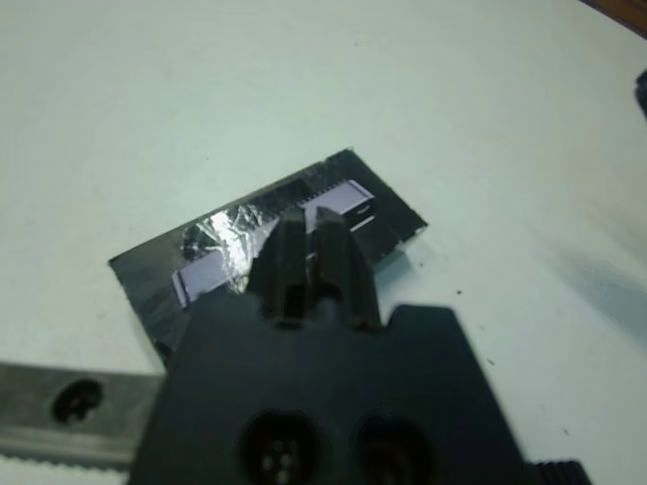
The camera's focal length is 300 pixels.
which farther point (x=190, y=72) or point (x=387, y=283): point (x=190, y=72)
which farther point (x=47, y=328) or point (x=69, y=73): point (x=69, y=73)
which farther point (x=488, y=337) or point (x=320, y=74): point (x=320, y=74)
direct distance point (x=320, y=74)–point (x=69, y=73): 19.7 cm
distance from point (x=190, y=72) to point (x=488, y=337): 27.6 cm
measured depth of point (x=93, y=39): 24.9 cm
